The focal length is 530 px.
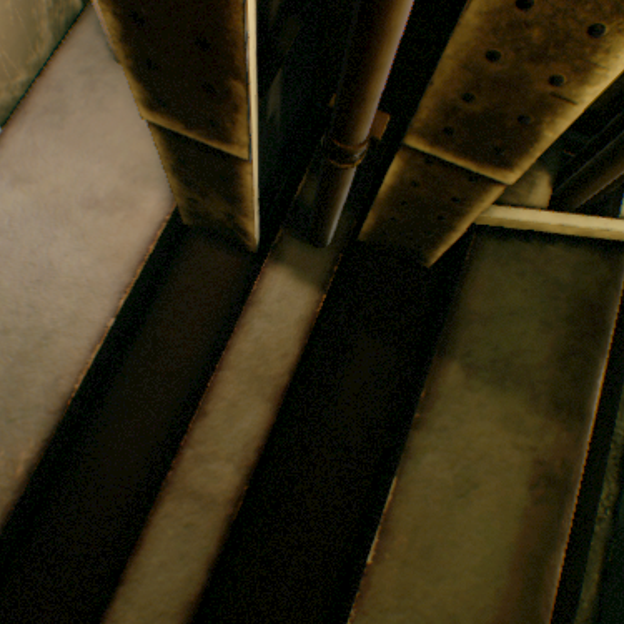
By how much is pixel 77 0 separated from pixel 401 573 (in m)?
5.37

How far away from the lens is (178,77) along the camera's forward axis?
7.85 feet

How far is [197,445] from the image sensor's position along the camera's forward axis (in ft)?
12.2

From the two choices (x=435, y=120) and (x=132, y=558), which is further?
(x=132, y=558)

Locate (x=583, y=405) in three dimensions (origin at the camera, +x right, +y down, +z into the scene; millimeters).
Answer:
(2013, 673, 4062)

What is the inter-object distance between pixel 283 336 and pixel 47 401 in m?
1.69

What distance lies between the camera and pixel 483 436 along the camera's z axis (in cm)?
391

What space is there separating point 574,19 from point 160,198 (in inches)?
122

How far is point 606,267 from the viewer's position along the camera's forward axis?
432 centimetres

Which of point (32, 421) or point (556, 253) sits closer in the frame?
point (32, 421)

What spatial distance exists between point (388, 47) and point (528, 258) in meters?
2.75

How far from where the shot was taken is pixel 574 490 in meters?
4.00

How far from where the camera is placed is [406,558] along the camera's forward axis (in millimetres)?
3678

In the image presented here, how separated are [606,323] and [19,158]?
4813 millimetres

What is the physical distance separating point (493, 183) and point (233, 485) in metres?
2.56

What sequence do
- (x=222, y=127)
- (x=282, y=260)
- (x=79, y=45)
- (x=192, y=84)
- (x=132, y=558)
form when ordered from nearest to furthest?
(x=192, y=84), (x=222, y=127), (x=132, y=558), (x=282, y=260), (x=79, y=45)

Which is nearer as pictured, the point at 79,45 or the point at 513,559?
the point at 513,559

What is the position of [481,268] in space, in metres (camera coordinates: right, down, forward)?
(1.33, -0.36, 4.21)

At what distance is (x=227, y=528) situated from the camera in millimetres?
3611

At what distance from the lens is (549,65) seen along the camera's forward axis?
2151 mm

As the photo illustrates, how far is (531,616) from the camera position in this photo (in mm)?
3691

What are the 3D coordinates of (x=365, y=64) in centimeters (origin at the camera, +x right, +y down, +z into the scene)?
(21, -100, 208)

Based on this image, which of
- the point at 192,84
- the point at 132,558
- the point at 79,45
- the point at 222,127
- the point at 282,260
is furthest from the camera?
the point at 79,45
